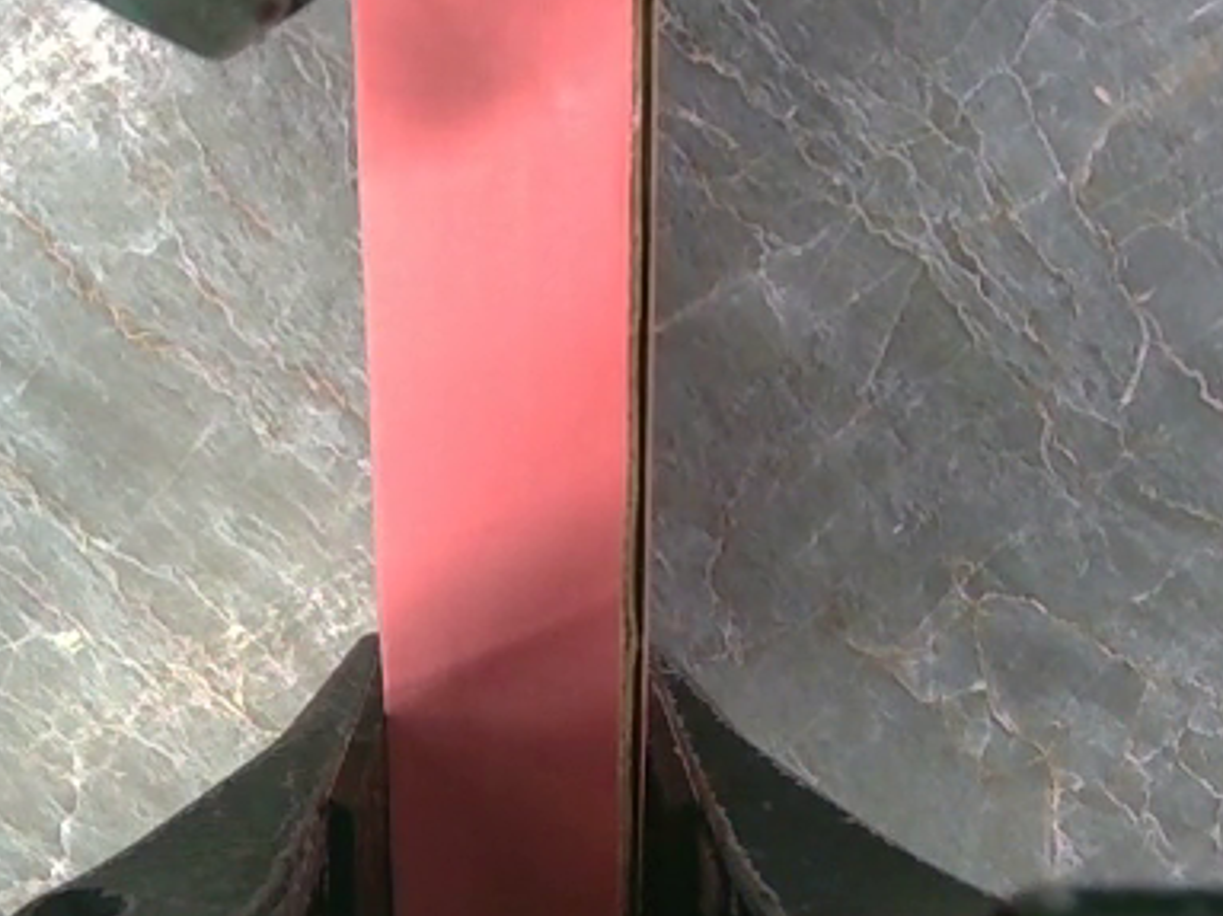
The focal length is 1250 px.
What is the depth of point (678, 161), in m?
0.18
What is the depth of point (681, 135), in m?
0.18
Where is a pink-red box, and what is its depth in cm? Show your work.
Pixel: (493, 381)
Opposite edges: (375, 511), (643, 510)
Size in the image = √((643 - 375)² + (511 - 510)²) = 268 px
Real size ≈ 2.3 cm
Distance from the camera = focal length × real size / size in the image = 1250 × 2.3 / 268 = 10.7 cm
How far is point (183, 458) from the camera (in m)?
0.19
